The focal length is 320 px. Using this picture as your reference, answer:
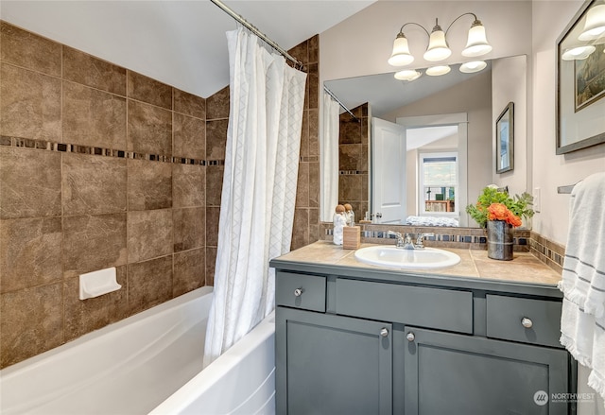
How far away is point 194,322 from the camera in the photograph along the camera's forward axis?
2186mm

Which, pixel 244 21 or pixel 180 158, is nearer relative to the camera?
pixel 244 21

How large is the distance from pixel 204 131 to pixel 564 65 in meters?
2.18

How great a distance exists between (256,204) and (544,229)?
4.51ft

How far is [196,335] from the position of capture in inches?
85.4

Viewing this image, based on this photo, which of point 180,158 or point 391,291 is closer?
point 391,291

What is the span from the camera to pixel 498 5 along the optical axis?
1.70 m

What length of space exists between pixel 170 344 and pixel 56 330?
0.62 metres

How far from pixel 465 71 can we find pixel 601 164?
1.04 meters

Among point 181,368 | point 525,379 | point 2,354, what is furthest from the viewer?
point 181,368

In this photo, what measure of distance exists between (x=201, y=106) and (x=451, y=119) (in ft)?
5.79

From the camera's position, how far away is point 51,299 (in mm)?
1559

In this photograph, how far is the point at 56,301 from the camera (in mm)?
1577

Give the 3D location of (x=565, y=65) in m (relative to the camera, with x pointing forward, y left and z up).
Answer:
(1.19, -0.98, 0.53)

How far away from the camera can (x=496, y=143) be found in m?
1.74

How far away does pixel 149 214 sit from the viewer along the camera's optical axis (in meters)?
2.04

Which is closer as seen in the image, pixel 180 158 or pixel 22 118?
pixel 22 118

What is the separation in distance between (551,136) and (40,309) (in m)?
2.44

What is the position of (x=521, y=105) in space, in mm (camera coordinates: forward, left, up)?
(1659, -1133, 529)

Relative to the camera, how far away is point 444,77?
1.83 metres

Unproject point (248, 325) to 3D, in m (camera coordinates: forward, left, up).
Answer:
(1.67, 0.28, -0.61)

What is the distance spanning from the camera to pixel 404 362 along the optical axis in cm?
131

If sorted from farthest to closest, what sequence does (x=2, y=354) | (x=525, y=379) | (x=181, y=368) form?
(x=181, y=368)
(x=2, y=354)
(x=525, y=379)
